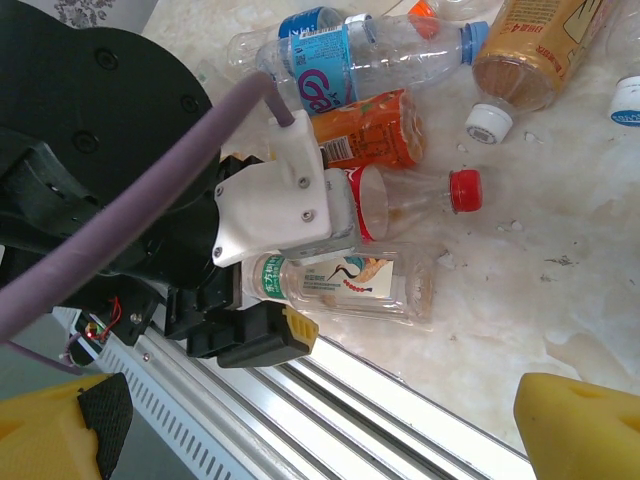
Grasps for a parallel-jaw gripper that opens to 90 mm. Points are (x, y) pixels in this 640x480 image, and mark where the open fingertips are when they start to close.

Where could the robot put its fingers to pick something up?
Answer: [[441, 204], [501, 196]]

